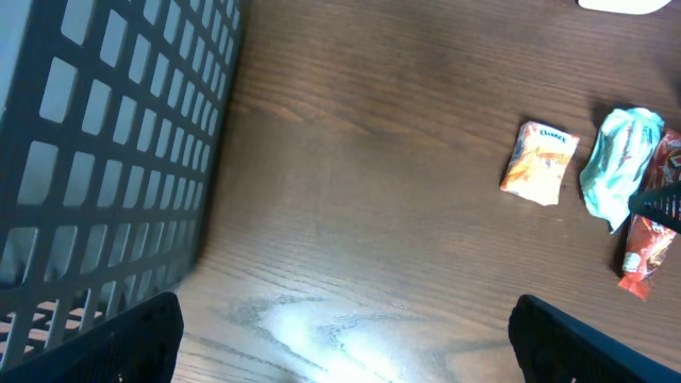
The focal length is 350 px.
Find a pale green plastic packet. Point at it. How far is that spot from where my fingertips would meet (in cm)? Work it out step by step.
Where the fingertips would meet: pixel (339, 314), depth ≈ 9.5 cm
Pale green plastic packet: pixel (611, 177), depth ≈ 33.8 cm
Forward = object depth − fingertip depth = 33.8 − 9.5 = 24.3 cm
Right of the fingertips ≈ 26.6 cm
Down from the fingertips ≈ -4.9 cm
Straight-line distance = √(forward² + right² + down²) = √(24.3² + 26.6² + (-4.9)²) = 36.4 cm
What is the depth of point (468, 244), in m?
0.366
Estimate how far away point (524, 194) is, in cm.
34.7
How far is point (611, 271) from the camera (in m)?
0.358
